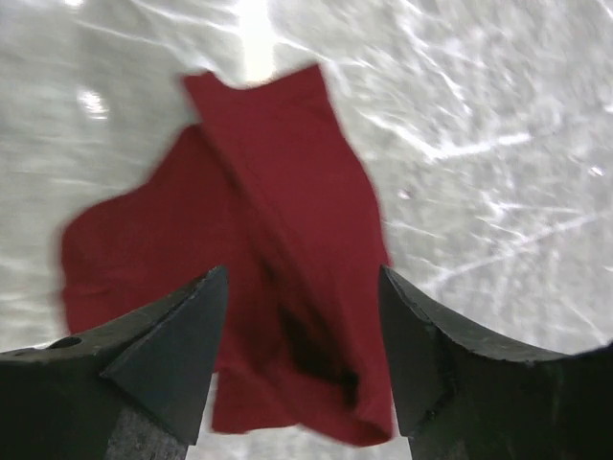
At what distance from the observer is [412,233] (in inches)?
13.05

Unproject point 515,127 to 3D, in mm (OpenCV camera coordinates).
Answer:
(177, -88, 328)

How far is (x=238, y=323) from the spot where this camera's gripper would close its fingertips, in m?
0.070

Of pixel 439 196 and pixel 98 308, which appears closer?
pixel 98 308

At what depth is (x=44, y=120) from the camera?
25.0 cm

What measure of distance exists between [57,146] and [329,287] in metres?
0.210

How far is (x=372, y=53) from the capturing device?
286mm

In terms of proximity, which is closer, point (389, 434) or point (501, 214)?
point (389, 434)

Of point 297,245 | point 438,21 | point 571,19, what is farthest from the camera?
point 571,19

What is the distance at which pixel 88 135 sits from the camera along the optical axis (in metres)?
0.258

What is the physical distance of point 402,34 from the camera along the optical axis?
0.287 meters

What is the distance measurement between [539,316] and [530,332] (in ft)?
0.062

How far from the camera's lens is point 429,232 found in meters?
0.335

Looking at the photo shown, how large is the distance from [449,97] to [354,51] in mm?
89

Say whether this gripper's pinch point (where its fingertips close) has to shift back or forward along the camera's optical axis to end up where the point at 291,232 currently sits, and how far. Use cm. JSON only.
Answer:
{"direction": "forward", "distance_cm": 5.9}

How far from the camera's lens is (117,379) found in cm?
6.6

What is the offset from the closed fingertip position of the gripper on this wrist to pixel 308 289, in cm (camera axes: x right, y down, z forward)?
(0.3, 1.6, 6.1)

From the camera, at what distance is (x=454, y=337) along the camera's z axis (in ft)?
0.254

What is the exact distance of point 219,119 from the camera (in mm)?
209

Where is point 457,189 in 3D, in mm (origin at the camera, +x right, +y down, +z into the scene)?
(126, -34, 330)

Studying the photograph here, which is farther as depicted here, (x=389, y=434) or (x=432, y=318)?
(x=389, y=434)

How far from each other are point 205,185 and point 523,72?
0.926 ft

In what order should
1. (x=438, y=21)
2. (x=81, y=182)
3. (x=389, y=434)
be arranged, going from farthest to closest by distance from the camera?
1. (x=438, y=21)
2. (x=81, y=182)
3. (x=389, y=434)

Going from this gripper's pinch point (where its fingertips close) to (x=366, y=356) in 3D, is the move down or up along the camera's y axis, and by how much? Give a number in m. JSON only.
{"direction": "down", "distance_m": 0.053}

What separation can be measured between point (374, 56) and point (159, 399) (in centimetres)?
27.7

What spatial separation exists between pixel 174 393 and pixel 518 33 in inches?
14.10

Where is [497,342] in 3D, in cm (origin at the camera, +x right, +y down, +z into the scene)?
(3.7, 2.3, 7.5)
